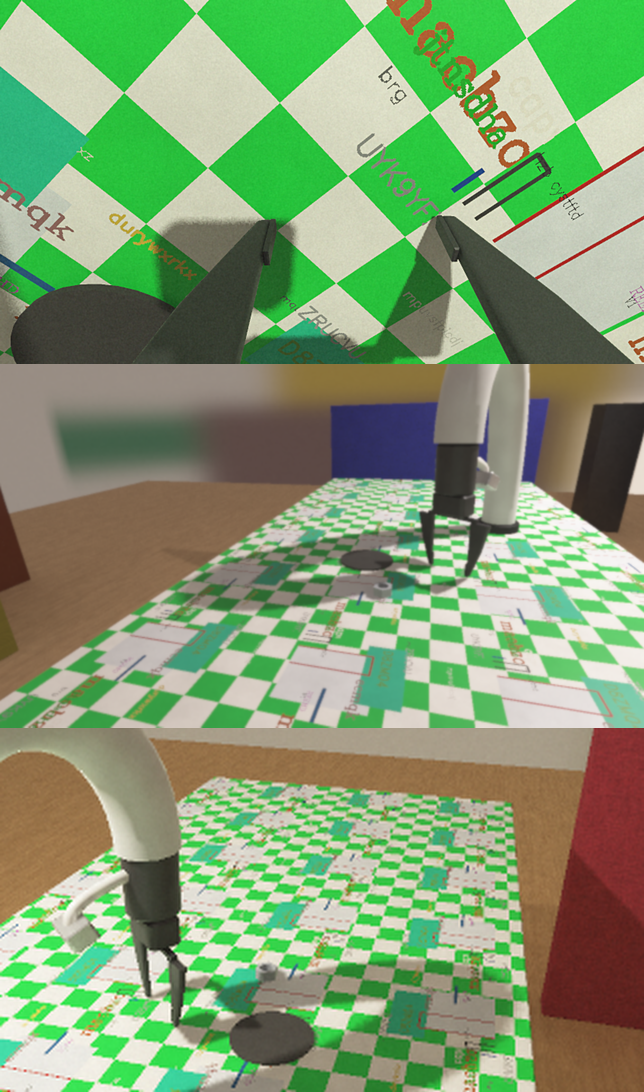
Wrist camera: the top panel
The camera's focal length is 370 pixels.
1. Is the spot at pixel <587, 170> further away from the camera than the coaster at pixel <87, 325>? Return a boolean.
false
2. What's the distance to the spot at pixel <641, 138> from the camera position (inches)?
roughly 5.4 in
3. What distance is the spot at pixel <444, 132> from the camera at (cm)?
roughly 13.5 cm
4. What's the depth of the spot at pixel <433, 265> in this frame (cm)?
roughly 16.3 cm
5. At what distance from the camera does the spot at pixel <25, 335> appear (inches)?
roughly 6.8 in
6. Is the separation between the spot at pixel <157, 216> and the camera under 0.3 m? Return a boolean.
true
